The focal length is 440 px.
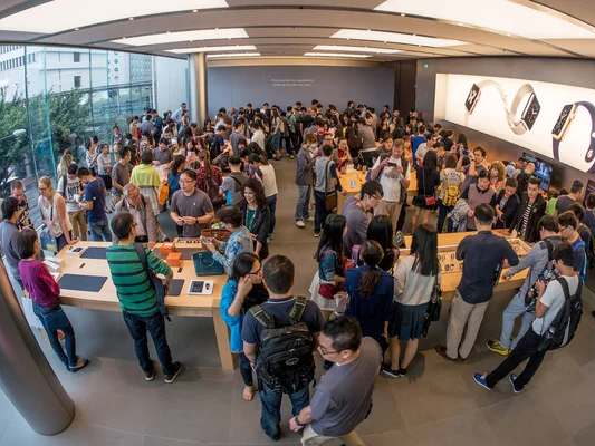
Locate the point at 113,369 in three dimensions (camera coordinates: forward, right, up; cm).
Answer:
(428, -178, -142)

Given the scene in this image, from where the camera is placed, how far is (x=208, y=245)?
432 cm

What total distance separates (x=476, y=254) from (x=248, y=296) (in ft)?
6.71

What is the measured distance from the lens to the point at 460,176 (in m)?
6.45

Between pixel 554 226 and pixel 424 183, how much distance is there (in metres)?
2.57

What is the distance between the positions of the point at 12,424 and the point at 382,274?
10.8 feet

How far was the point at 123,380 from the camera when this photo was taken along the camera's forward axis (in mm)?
4147

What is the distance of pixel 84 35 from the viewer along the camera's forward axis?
5855mm

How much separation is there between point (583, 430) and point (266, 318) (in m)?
2.96

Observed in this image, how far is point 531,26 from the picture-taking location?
4306 millimetres

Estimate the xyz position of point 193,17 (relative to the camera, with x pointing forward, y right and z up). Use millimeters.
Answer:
(4794, -1126, 2233)

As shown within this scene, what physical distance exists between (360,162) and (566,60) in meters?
3.99

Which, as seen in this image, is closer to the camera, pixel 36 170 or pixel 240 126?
pixel 36 170

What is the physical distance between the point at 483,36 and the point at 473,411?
4.41 meters

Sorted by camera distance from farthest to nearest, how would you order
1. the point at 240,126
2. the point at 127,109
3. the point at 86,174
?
the point at 127,109 > the point at 240,126 > the point at 86,174

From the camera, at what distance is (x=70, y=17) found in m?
4.42

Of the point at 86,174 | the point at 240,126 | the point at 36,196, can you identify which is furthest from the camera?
the point at 240,126

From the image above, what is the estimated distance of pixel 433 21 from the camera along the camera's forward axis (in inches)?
180

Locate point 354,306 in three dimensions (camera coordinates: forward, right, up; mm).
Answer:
(3615, 465, -680)

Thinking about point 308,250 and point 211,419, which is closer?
point 211,419

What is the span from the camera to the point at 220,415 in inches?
148

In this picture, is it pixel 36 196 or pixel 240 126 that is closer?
pixel 36 196

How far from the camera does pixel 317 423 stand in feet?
8.78
